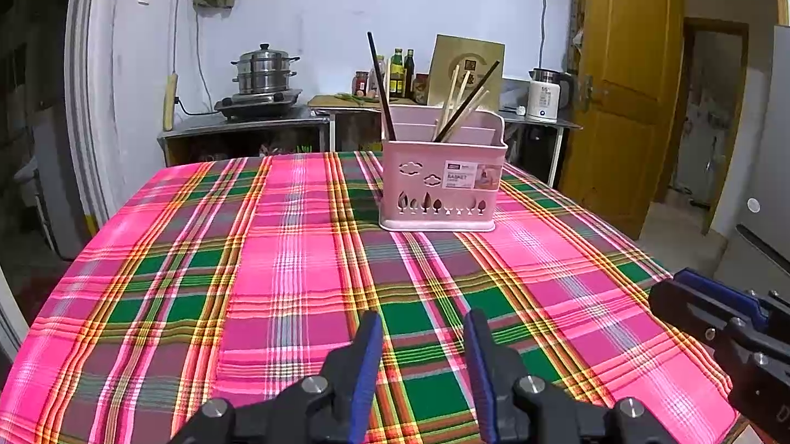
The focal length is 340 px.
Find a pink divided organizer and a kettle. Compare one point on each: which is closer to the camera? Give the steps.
Pink divided organizer: at (436, 186), depth ≈ 39.0 cm
Kettle: at (542, 102), depth ≈ 132.3 cm
Compare the depths: 39.0 < 132.3
Answer: pink divided organizer
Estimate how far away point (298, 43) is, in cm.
140.4
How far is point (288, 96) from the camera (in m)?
1.177
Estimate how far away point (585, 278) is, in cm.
33.7
